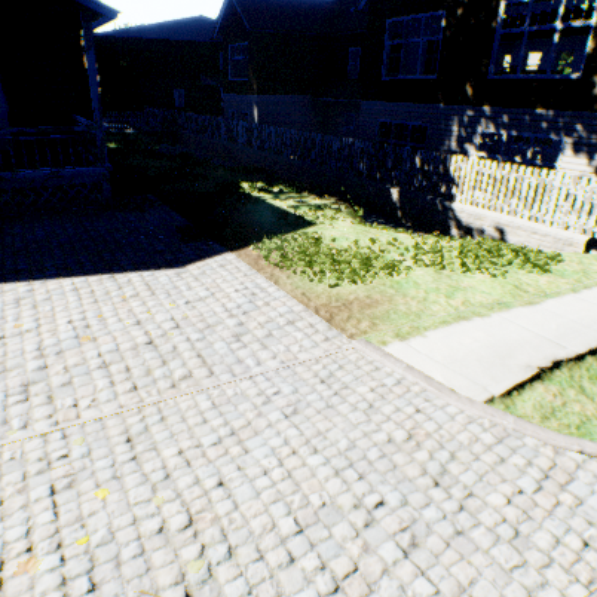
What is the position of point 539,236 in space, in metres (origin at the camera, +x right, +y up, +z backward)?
(5.70, 1.48, -11.77)

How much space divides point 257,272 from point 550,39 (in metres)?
28.6

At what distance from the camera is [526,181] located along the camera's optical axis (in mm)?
11892

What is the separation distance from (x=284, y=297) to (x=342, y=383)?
2425 millimetres

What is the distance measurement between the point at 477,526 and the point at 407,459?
2.47 ft

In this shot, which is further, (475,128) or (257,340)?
(475,128)

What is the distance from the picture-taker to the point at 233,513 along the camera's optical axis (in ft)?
11.7

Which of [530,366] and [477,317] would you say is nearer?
[530,366]

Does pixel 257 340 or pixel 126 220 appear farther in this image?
pixel 126 220

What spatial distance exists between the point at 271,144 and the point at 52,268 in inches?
628

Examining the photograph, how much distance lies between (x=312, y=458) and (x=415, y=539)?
1.03 m

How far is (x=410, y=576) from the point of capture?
10.6 ft

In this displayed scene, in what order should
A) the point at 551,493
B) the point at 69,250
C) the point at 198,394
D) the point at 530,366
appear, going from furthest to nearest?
the point at 69,250, the point at 530,366, the point at 198,394, the point at 551,493

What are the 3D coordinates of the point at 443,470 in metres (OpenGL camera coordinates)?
(1.20, -1.45, -4.14)

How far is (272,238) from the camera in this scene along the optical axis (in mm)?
10252

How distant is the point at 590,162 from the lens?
13.0 m

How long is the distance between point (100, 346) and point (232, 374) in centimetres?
180

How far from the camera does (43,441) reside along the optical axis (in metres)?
4.22

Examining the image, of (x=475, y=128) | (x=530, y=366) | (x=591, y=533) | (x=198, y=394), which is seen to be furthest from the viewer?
(x=475, y=128)

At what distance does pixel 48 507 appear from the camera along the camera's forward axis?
354 centimetres

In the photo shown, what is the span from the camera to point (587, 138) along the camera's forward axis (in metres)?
12.9

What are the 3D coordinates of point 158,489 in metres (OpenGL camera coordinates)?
(-1.14, -1.53, -3.75)

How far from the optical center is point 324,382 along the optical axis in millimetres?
5297
